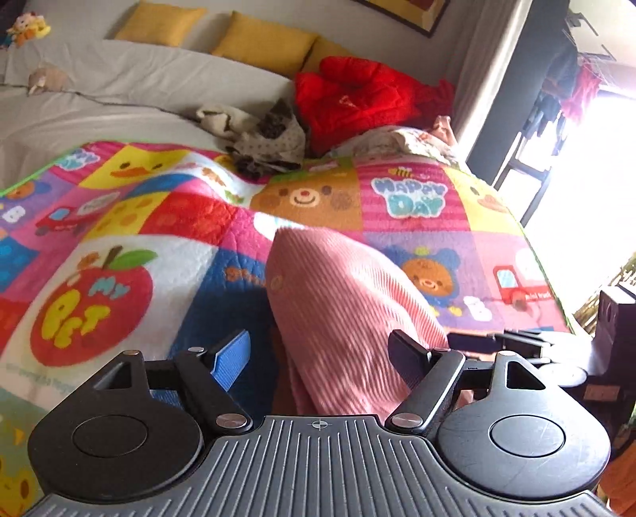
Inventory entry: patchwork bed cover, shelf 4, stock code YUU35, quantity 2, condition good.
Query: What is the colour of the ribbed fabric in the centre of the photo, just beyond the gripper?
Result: Pink
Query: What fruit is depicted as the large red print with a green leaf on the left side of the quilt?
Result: The large red print depicts an apple.
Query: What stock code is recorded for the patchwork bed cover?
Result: The recorded stock code is YUU35.
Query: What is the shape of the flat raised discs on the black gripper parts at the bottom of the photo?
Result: The raised discs are circular.
Query: Checking: how far is the point at (93, 178) from my camera right now? No need to be exact.
Result: 18 inches
Query: Has the point at (91, 113) got more than 50 inches of space between it and the camera?
Result: No
Query: The bright cartoon quilt at (167, 223) is how far from the camera? No need to be exact.
Result: 11 inches
Query: How far is the point at (558, 196) from me, looking through this camera? No need to be exact.
Result: 82 inches
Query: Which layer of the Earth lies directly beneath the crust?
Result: The mantle lies directly beneath the Earth's crust.
